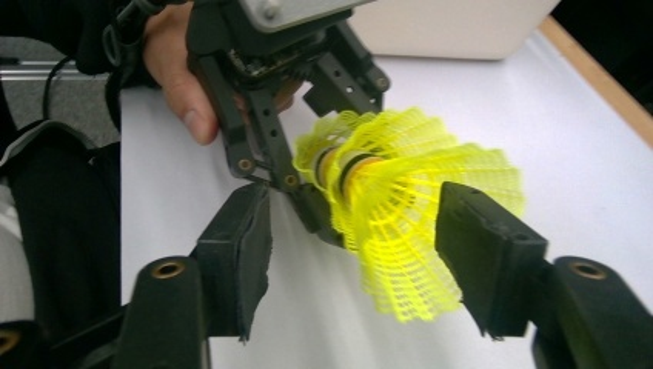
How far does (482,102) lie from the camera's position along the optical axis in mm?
335

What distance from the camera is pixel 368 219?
14.5 cm

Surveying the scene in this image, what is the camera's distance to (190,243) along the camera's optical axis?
0.650ft

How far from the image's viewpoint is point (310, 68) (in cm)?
17.1

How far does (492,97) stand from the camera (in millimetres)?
343

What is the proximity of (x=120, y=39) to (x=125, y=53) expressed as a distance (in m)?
0.01

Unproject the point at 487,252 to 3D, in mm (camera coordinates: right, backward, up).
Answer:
(37, -75, -15)

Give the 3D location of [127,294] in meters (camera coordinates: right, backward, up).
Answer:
(-0.105, -0.176, -0.058)

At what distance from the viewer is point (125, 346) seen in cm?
4.8

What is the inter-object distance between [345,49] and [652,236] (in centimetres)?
31.4

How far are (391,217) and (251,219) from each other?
83 millimetres

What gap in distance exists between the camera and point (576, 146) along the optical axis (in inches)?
13.01

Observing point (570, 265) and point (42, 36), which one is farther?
point (42, 36)

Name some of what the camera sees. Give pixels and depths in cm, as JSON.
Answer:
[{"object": "skirt", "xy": [408, 208], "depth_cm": 14.7}]

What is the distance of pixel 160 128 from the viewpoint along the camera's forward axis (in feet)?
0.77

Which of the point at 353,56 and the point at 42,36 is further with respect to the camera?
the point at 42,36

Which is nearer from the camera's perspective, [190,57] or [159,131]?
[190,57]

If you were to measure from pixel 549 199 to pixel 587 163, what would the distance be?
79 mm
